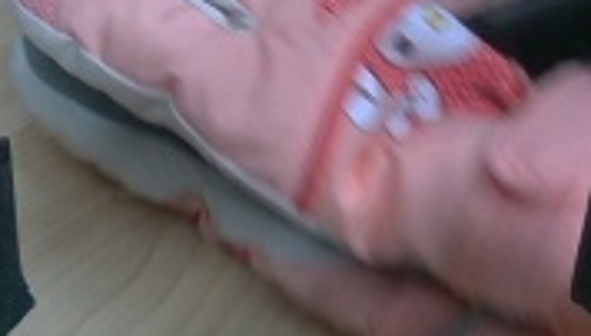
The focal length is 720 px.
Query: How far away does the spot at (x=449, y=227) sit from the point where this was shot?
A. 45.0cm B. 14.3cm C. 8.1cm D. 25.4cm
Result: B.
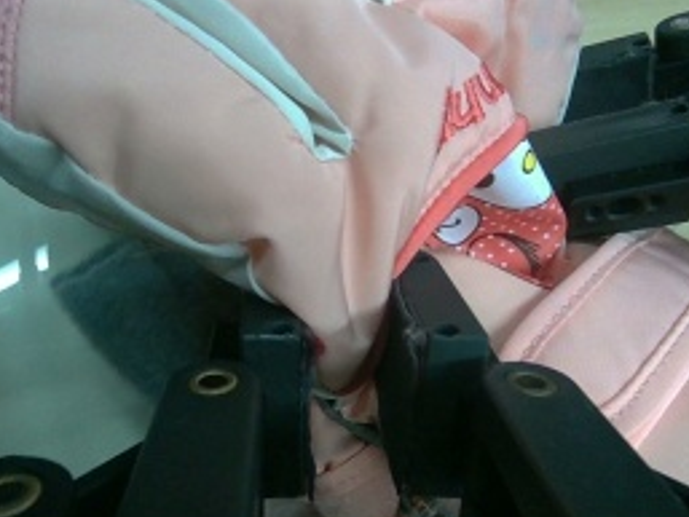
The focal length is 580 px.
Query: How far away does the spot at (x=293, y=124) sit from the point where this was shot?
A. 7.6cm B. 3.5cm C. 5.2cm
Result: A.
